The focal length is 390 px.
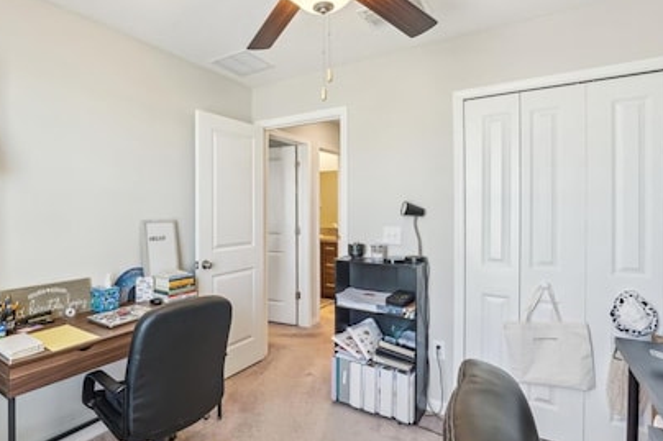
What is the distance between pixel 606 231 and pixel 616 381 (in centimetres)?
79

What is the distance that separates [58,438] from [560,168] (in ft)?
10.6

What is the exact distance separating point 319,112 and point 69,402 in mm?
2613

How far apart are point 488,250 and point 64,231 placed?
2572 mm

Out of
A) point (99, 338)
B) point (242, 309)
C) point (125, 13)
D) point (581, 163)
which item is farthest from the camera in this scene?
point (242, 309)

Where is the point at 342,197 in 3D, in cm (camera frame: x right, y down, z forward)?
(4, -19, 307)

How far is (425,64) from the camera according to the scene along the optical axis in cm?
277

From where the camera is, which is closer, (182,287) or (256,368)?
(182,287)

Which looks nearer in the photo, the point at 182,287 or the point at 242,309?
the point at 182,287

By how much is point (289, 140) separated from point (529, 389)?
2.89 meters

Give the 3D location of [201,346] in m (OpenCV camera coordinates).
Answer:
(-0.60, 0.56, 1.68)

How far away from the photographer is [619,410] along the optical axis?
2.44 metres

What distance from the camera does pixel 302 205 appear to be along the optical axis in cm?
439

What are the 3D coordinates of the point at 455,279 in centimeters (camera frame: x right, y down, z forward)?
(75, 37, 274)

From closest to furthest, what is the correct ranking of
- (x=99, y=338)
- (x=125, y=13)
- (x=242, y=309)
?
(x=99, y=338) < (x=125, y=13) < (x=242, y=309)

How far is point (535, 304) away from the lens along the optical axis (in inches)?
101

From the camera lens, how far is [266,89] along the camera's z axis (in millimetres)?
3373

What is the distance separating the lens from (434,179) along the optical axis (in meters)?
2.78

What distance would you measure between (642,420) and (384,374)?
1.28 meters

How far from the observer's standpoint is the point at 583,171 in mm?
2455

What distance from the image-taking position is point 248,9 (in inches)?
81.9

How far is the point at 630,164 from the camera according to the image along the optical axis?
2.37m

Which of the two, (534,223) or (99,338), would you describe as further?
(534,223)
